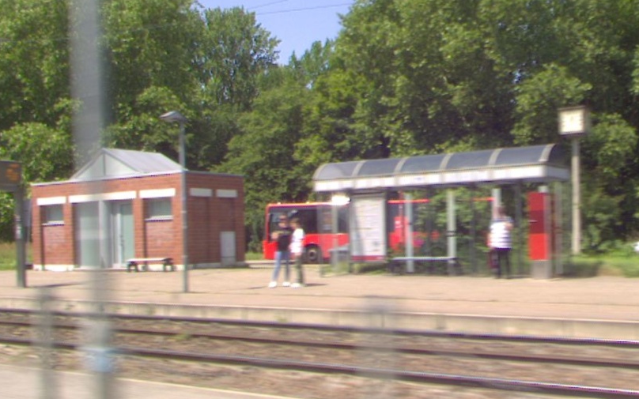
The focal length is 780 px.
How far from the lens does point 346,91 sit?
177 feet

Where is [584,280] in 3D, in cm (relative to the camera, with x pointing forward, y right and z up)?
(1730, 612, -179)

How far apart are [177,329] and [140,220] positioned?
17.3 meters

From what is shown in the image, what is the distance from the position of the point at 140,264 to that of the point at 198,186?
3462 millimetres

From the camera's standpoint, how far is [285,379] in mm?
8097

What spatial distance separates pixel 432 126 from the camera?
4960 centimetres

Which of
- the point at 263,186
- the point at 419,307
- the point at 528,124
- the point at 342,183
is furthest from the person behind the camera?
the point at 263,186

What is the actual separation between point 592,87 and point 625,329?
41043mm

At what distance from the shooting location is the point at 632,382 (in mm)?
7312

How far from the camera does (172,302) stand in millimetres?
15109

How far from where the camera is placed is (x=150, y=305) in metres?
15.4

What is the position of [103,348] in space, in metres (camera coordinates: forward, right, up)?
(3.09, -0.82, -0.55)

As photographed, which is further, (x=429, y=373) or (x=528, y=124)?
(x=528, y=124)

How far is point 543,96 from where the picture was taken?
44498 mm

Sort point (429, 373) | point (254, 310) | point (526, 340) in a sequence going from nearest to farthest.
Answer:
1. point (429, 373)
2. point (526, 340)
3. point (254, 310)

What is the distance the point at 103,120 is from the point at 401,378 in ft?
16.9

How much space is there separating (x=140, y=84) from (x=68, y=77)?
5.23 m

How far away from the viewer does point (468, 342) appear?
10.4m

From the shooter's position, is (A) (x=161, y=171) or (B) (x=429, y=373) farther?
(A) (x=161, y=171)

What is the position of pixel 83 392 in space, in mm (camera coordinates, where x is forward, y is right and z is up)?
(6284, -1829, -1460)

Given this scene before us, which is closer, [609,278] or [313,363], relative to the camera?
[313,363]

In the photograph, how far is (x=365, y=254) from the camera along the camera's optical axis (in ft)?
72.2

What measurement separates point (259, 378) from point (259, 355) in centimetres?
155
